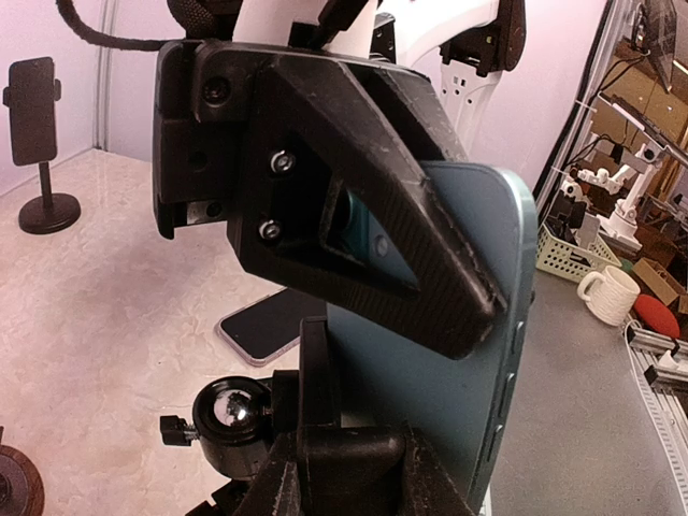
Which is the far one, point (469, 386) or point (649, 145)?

Point (649, 145).

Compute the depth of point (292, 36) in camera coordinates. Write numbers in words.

Four inches.

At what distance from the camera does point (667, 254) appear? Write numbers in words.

One hundred nine inches.

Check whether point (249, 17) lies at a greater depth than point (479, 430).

Yes.

